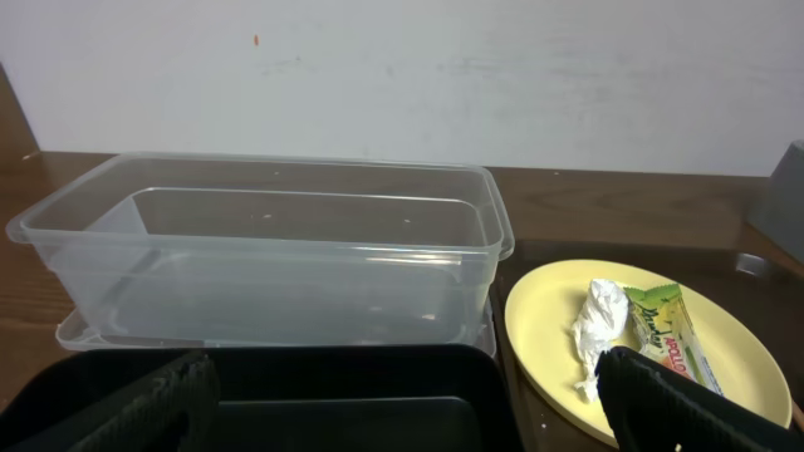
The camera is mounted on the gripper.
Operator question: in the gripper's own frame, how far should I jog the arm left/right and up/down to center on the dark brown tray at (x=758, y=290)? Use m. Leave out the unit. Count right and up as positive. (0.333, -0.149)
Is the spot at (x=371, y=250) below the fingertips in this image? No
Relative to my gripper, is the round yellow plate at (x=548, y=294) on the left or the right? right
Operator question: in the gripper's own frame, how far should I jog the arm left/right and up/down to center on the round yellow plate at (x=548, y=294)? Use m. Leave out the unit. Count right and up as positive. (0.122, -0.133)
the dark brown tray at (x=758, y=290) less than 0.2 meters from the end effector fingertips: No
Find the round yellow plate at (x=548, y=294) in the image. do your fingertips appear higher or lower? Lower
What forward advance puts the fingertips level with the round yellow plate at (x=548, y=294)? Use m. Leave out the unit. 0.217
